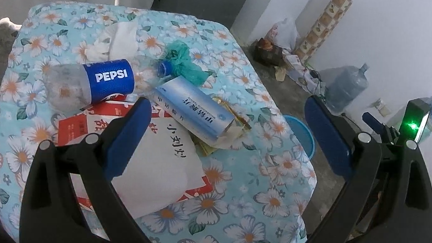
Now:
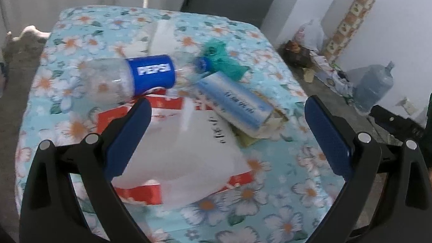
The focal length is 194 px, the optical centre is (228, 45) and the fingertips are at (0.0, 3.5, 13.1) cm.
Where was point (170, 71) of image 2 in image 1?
[128, 77]
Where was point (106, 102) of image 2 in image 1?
[67, 109]
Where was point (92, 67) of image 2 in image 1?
[55, 70]
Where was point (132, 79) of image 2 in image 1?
[89, 86]
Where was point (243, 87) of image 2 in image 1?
[203, 94]
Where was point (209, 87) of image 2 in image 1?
[167, 94]
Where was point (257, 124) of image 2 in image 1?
[215, 135]
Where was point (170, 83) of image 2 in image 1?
[128, 89]
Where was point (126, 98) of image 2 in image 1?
[85, 105]
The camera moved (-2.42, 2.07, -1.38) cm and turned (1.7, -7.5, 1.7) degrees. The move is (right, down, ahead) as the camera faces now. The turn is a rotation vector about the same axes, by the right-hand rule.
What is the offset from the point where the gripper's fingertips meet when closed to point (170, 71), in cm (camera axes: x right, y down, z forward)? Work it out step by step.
Match in image 1: (128, 77)
Lens distortion: too large to triangulate
Estimated depth ≈ 29.8 cm
Right of the camera ≈ -9.3 cm
Down from the camera ≈ 4.0 cm
From the fingertips = (right, down, depth) - fingertips = (-9.3, 4.0, 29.8) - (0.0, 3.5, 13.1) = (-9.3, 0.5, 16.7) cm
Would closing now pinch that exact spot? no
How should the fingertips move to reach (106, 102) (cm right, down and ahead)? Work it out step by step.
Match in image 1: (67, 109)
Lens distortion: too large to triangulate
Estimated depth ≈ 23.0 cm
Right of the camera ≈ -17.6 cm
Down from the camera ≈ 8.2 cm
From the fingertips = (right, down, depth) - fingertips = (-17.6, 8.2, 23.0) - (0.0, 3.5, 13.1) = (-17.6, 4.7, 9.9) cm
Would closing now pinch that exact spot? no
